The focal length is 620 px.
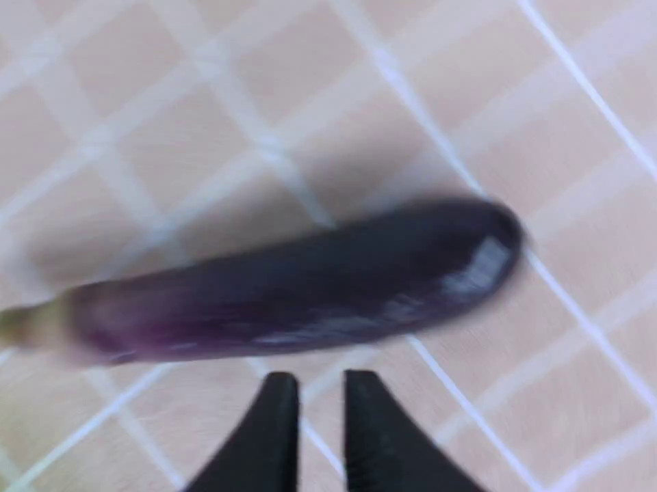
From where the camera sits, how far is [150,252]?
0.224m

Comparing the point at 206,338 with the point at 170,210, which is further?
the point at 170,210

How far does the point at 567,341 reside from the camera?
0.727 ft

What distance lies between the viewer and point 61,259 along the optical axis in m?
0.224

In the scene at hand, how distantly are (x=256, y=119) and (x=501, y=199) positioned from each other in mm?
93

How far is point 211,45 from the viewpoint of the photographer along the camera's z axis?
228 millimetres

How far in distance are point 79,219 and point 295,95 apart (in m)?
0.091

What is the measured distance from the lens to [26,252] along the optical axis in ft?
0.736

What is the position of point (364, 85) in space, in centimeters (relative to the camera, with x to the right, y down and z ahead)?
(1.3, -5.8, 22.7)

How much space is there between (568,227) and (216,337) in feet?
0.421

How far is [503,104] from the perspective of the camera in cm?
22.6

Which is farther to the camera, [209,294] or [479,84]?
[479,84]

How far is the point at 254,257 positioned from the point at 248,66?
0.077m

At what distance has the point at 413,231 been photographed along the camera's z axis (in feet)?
0.624

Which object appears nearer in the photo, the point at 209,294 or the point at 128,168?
the point at 209,294

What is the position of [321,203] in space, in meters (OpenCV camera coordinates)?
(-0.003, -0.015, 0.224)

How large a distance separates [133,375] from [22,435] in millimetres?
47

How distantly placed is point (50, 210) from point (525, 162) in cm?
17.2

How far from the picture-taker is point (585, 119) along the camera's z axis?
22.6 centimetres

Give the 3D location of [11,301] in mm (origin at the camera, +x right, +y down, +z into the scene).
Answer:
(-116, 20, 224)

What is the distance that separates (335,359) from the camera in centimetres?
22.2
